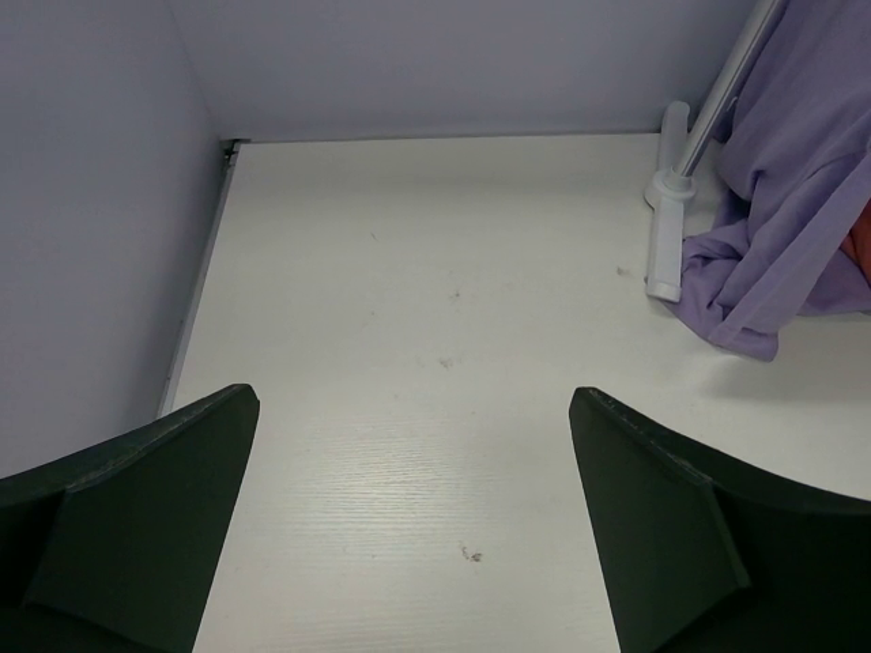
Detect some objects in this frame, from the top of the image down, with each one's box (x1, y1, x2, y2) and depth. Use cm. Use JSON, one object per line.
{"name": "purple cloth", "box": [671, 0, 871, 361], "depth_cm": 45.1}
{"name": "white metal stand", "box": [645, 0, 787, 302], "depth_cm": 64.2}
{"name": "red cloth", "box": [841, 201, 871, 283], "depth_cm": 57.0}

